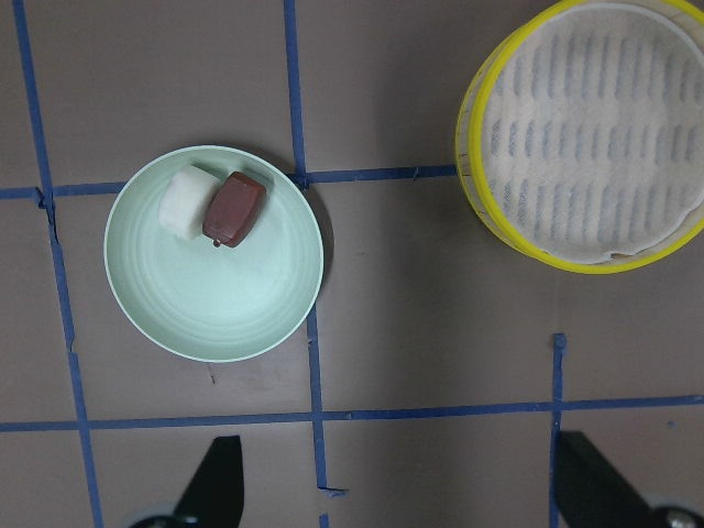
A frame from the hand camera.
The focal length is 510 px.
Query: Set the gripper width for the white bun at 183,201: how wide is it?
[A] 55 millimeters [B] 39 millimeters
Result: B
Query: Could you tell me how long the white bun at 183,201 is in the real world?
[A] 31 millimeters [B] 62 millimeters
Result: B
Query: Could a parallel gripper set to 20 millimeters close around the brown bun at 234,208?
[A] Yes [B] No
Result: B
